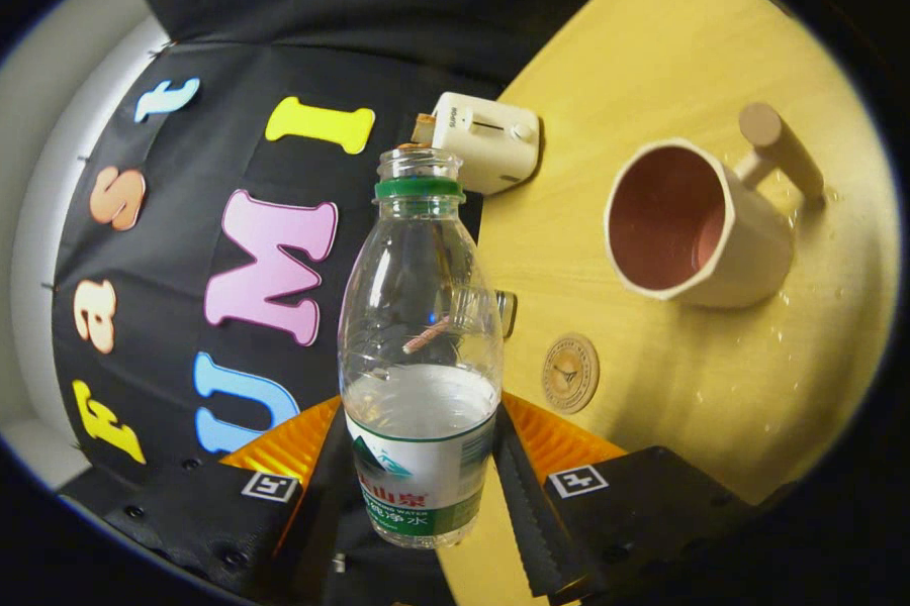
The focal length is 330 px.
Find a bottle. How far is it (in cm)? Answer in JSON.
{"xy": [419, 338], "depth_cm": 10.0}
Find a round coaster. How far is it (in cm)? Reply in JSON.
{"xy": [571, 367], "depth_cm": 29.0}
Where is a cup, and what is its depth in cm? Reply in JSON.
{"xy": [697, 232], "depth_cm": 15.7}
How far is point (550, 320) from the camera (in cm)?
36.4
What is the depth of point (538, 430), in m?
0.10
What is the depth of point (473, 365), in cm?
10.4
